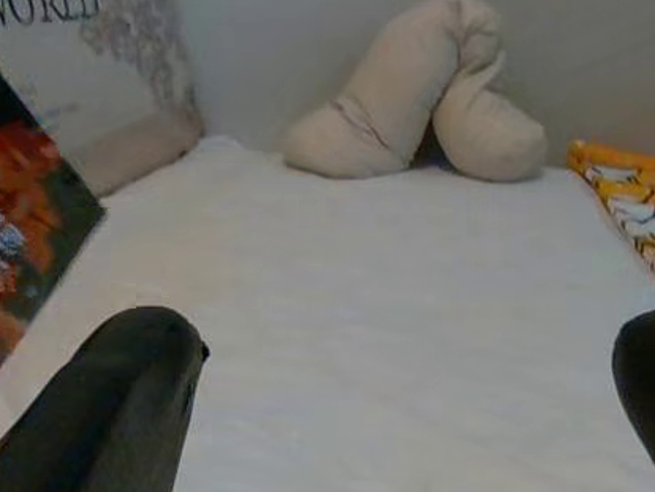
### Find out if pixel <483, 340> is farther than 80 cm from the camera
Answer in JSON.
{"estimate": false}

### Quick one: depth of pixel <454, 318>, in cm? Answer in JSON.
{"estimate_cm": 63.2}

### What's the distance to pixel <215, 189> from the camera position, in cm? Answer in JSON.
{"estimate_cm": 101.5}

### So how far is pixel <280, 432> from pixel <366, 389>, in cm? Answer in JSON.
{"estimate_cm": 8.7}

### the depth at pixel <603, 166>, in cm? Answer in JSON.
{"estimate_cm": 114.1}

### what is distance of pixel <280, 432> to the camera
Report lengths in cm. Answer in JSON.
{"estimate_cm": 46.1}

